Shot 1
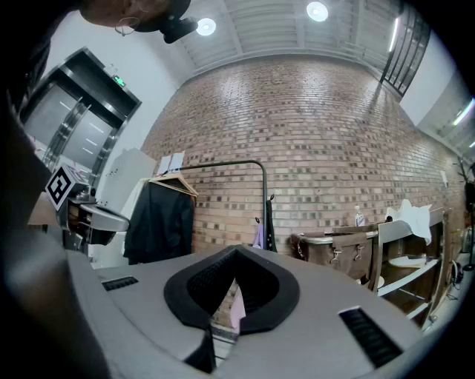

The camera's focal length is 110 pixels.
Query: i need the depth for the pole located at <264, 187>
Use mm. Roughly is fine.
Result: ~679 mm.
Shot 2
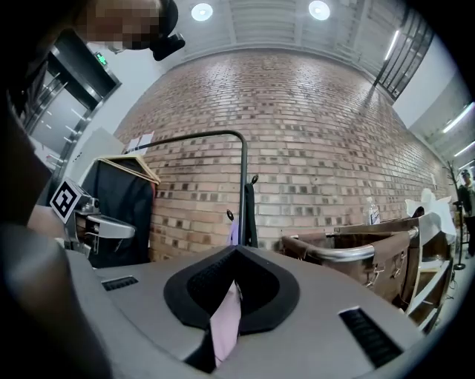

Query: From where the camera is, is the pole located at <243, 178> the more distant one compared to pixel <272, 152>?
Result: No.
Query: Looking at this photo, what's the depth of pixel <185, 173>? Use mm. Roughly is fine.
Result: ~734 mm.
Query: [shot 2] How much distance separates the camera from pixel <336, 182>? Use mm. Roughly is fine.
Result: ~581 mm.
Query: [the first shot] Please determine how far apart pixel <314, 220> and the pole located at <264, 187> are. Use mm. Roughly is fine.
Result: ~479 mm.
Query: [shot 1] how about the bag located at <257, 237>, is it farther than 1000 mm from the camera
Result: No.
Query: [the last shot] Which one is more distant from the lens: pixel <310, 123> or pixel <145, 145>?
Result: Pixel <310, 123>.
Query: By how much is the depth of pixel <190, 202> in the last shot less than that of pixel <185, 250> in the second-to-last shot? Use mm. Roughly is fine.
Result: 165 mm.
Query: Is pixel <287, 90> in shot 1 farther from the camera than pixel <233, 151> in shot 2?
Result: Yes.
